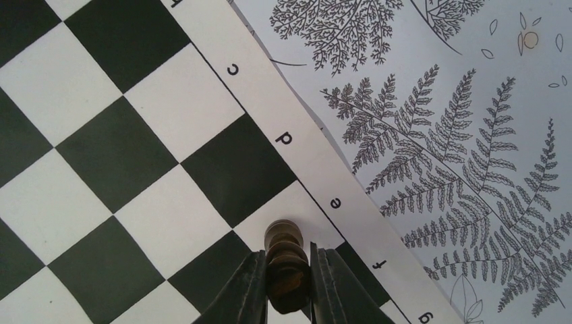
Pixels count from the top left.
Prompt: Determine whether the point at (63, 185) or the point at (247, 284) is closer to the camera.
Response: The point at (247, 284)

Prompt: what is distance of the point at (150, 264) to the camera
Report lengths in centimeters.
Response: 12.8cm

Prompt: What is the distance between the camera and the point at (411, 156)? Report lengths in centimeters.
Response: 13.5cm

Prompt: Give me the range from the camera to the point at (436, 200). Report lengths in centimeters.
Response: 13.7cm

